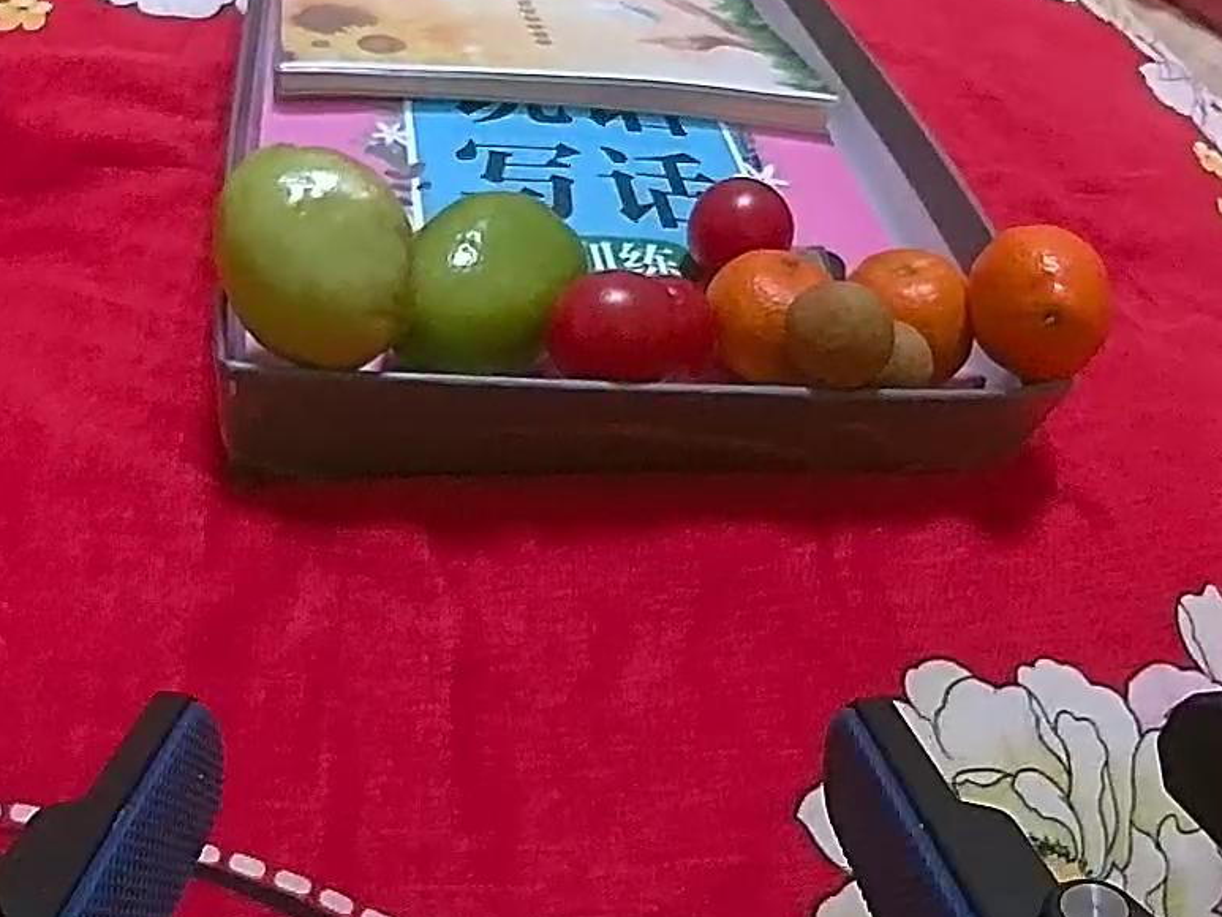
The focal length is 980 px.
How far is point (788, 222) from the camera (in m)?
0.268
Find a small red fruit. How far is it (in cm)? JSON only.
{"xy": [740, 214], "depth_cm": 26.3}
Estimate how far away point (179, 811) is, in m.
0.101
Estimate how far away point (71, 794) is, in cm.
16.4
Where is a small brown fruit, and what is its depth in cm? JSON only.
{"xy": [837, 329], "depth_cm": 21.6}
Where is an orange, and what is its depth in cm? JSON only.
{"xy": [1039, 301], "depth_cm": 21.9}
